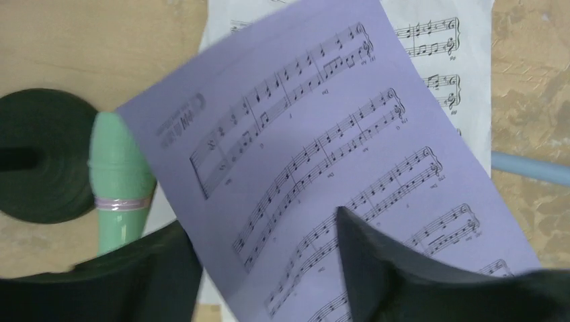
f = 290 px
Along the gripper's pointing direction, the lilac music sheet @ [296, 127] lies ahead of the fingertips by 84mm.
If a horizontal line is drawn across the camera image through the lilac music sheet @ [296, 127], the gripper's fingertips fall below it.
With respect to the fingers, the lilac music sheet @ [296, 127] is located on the right.
